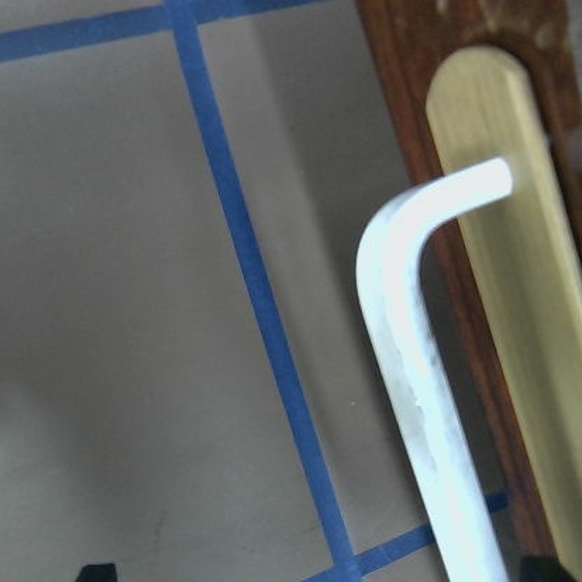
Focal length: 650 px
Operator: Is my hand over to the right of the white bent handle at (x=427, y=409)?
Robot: No
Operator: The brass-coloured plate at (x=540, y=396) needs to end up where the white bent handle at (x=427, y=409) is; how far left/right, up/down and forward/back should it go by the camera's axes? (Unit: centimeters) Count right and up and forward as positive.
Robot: (-3.2, -0.1, -2.0)
